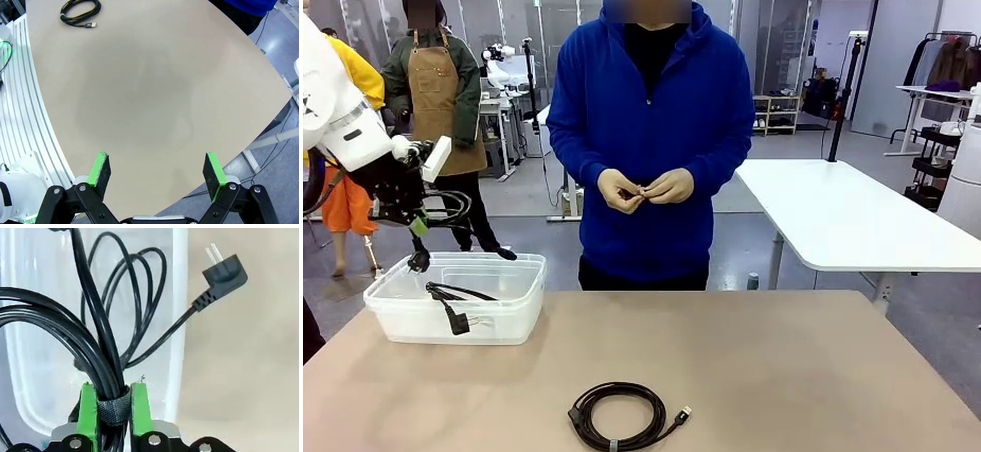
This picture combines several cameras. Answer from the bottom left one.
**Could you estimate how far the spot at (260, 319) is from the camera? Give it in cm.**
38.1 centimetres

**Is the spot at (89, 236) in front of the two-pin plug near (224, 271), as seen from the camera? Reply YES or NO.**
NO

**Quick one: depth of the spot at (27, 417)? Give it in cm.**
39.4 centimetres

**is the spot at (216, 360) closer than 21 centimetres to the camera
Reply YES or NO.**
NO

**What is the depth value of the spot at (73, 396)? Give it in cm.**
45.8 centimetres

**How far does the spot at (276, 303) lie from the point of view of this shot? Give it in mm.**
369 millimetres

